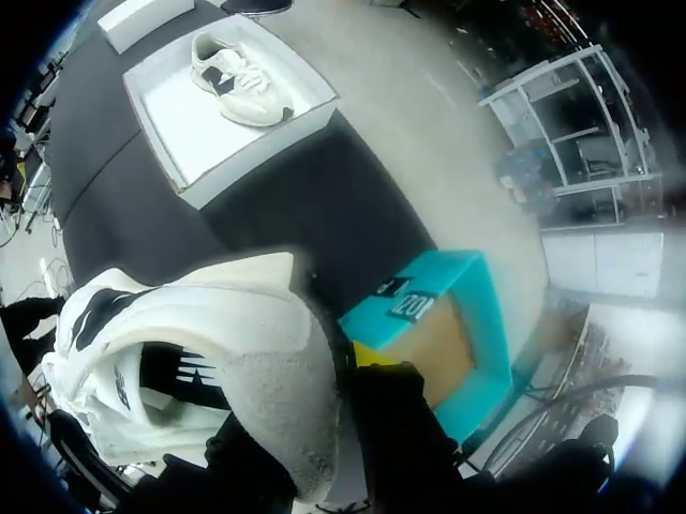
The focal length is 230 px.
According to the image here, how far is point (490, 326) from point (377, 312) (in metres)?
0.262

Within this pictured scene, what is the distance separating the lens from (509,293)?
0.685 m

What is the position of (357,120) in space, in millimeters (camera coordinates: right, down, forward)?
(55, -355, 504)

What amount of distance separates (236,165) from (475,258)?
1.294ft

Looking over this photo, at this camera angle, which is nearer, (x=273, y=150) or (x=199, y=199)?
(x=199, y=199)

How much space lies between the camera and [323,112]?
1.061 feet

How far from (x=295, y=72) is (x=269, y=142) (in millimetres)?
152

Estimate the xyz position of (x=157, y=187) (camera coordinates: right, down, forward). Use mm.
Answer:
(-331, -130, 307)

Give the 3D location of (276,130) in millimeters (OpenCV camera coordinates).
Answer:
(-86, -184, 280)

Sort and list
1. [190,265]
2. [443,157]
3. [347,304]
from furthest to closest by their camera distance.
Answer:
[443,157]
[347,304]
[190,265]

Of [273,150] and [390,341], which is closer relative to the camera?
[390,341]

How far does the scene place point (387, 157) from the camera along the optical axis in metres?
0.498

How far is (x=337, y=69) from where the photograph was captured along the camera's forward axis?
623mm

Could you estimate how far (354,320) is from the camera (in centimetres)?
36.3

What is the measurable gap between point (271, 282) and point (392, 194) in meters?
0.380

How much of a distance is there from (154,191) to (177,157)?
75mm

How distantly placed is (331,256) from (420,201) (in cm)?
28.3

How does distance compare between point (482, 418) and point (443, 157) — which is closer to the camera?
point (482, 418)

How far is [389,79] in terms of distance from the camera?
2.237 feet

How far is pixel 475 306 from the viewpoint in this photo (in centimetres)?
39.5

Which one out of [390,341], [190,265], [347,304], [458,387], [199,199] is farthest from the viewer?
[458,387]

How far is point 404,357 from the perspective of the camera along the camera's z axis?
0.445 metres

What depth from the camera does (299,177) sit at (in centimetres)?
38.4
